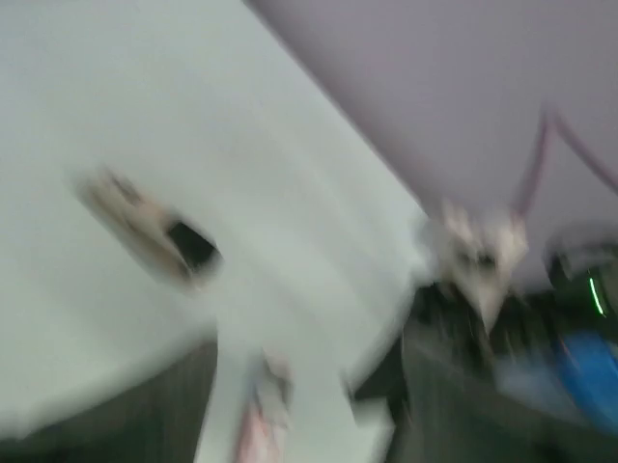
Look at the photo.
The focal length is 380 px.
Camera distance of the spot at (27, 261)?
a: 6 in
b: 13 in
-> b
I'm trying to tell which is farther from the camera, the spot at (65, 211) or the spot at (476, 68).
a: the spot at (476, 68)
b: the spot at (65, 211)
-> a
Can you tell how far the spot at (3, 352) is from the camera?
a: 8 in
b: 11 in
-> b
Looking at this photo, is the spot at (431, 191) or the spot at (268, 406) farther from where the picture was taken?
a: the spot at (268, 406)
b: the spot at (431, 191)
-> b
